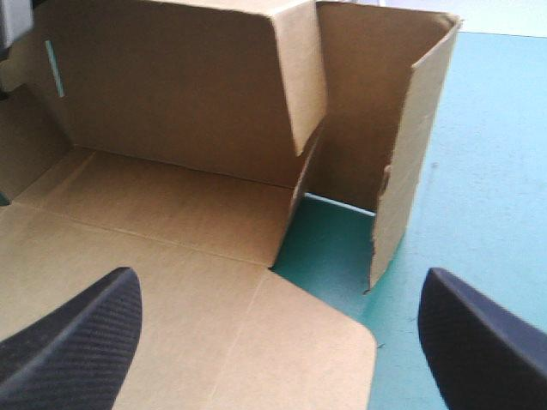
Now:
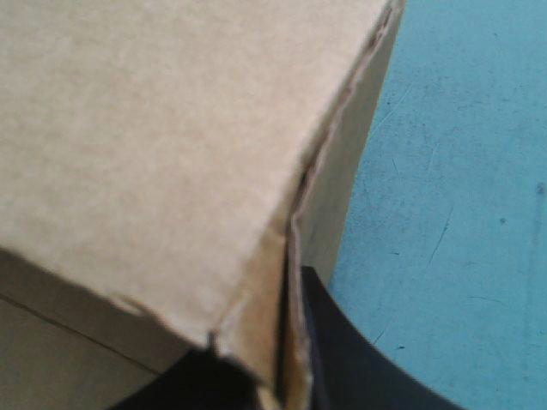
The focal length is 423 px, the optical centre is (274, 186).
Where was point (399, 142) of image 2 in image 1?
hidden
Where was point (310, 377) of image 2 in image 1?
on the gripper
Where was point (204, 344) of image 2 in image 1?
on the gripper
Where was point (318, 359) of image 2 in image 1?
on the gripper
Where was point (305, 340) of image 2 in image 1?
on the gripper
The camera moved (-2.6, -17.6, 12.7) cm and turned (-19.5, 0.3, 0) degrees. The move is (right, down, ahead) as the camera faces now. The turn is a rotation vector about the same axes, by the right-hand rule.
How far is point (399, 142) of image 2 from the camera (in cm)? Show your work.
Match in image 1: hidden, so can't triangulate
Depth ~ 31.4 cm
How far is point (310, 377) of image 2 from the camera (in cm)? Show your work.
Match in image 1: it moves with the camera, so can't triangulate
Depth ~ 6.9 cm
